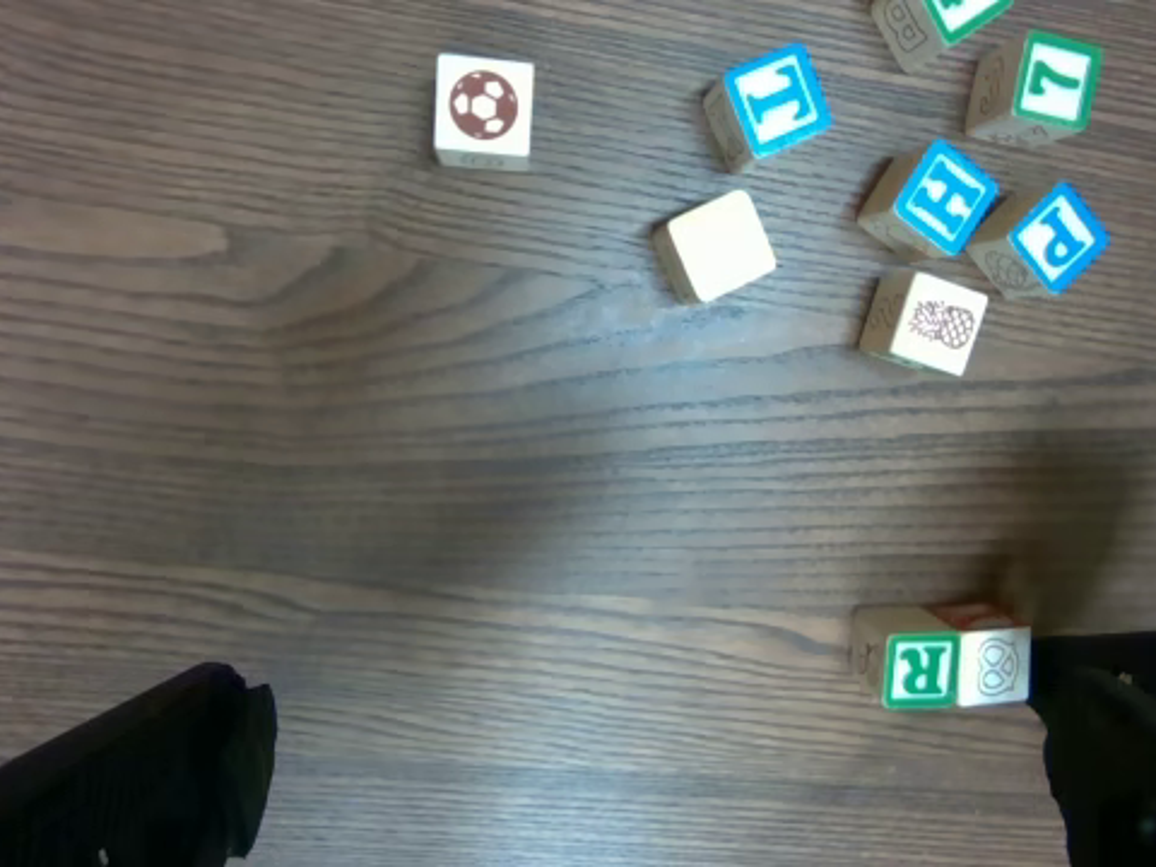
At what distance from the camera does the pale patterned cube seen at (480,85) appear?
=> 24.7 cm
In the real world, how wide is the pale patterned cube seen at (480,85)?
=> 3.0 cm
